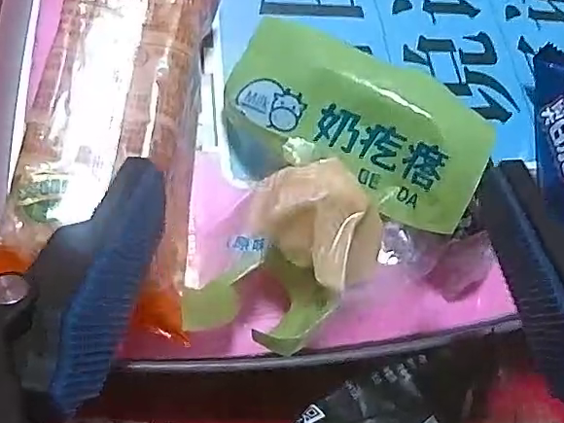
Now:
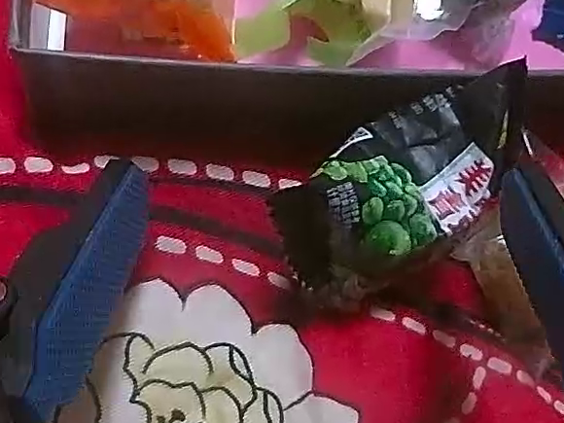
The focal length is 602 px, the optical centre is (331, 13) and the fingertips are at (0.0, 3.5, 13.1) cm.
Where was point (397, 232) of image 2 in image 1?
out of view
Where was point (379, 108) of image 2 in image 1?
[336, 380]
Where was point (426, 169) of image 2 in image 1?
out of view
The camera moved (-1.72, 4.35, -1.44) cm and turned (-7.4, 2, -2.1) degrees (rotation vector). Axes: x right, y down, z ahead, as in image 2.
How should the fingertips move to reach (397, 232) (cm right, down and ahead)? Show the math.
In image 1: out of view, so can't triangulate
Depth: about 11.8 cm
Right of the camera: about 1.4 cm
Down from the camera: about 4.5 cm
From the fingertips = (right, down, depth) - fingertips = (1.4, 4.5, 11.8) - (0.0, 3.5, 13.1) = (1.4, 1.0, -1.3) cm
Between the fingers? yes
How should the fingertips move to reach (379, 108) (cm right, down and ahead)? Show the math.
In image 1: (336, 380)
Lens distortion: too large to triangulate
Depth: about 14.5 cm
Right of the camera = (x - centre x) * depth / focal length = (379 - 331) * 14.5 / 602 = 1.2 cm
Down from the camera = (y - centre y) * depth / focal length = (108 - 13) * 14.5 / 602 = 2.3 cm
From the fingertips = (right, down, depth) - fingertips = (1.2, 2.3, 14.5) - (0.0, 3.5, 13.1) = (1.2, -1.2, 1.4) cm
Between the fingers? no
